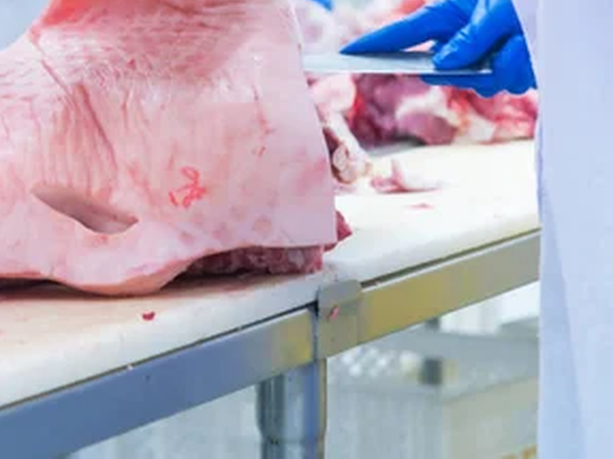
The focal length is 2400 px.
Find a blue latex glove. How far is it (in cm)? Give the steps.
Pixel: (466, 35)
Edges: (342, 50), (522, 33)
Apparent span = √((522 - 342)² + (50 - 33)²) = 181 px
Real span ≈ 22.8 cm
Distance from the camera = focal length × real span / apparent span = 2400 × 22.8 / 181 = 302.3 cm
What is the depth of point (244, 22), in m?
2.89
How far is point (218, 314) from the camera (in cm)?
272.9
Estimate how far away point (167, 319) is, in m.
2.70
